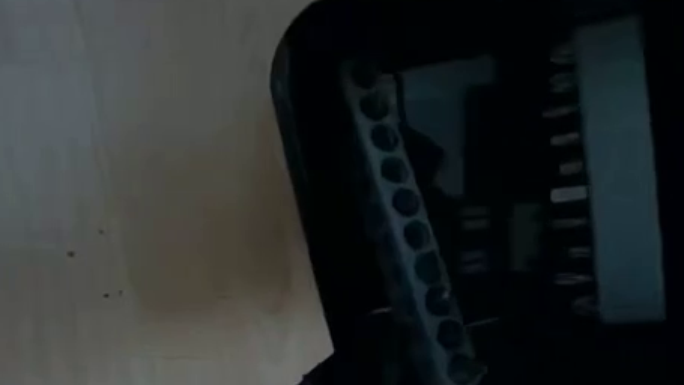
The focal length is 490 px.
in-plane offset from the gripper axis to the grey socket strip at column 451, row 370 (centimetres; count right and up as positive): (-0.1, -1.0)
